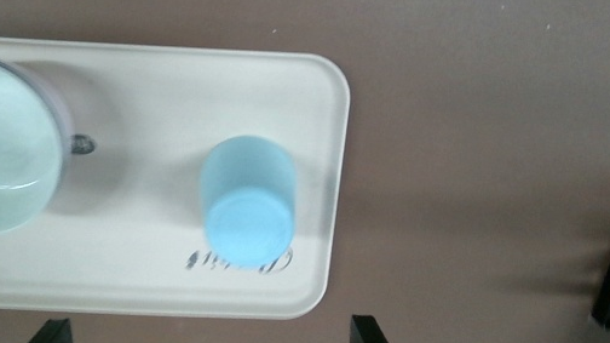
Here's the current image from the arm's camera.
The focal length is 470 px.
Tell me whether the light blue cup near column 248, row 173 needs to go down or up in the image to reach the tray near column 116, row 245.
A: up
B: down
B

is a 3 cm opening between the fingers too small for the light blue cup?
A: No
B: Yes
B

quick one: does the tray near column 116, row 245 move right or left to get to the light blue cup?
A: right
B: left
A

